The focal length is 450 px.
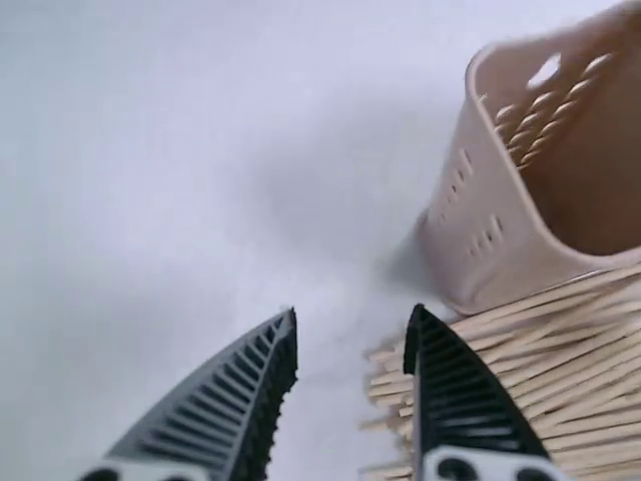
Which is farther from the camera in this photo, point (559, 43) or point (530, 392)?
point (530, 392)

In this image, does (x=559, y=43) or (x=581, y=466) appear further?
(x=581, y=466)

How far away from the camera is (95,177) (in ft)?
1.010

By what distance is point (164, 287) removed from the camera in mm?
285

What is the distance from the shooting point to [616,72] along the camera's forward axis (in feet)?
0.597

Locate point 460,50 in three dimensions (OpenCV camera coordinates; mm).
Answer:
(98, -121, 300)

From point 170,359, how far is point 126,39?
0.758 feet

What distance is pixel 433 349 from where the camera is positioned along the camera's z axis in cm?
11.3

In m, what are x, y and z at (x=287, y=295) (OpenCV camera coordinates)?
(-0.014, 0.036, 0.275)

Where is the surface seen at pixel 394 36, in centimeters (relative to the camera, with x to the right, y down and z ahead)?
(5.6, -13.3, 30.6)

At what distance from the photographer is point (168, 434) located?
0.089 metres

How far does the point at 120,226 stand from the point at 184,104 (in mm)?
94

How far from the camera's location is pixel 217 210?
29.3 centimetres

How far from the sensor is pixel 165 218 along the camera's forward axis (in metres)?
0.295

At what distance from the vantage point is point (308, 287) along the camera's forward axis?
0.899ft

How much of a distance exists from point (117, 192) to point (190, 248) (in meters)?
0.065

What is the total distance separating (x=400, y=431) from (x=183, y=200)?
0.190m

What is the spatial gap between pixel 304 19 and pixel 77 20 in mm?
175

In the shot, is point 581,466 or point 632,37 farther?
point 581,466

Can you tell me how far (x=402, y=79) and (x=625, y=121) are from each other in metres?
0.141

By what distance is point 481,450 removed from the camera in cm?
8.2
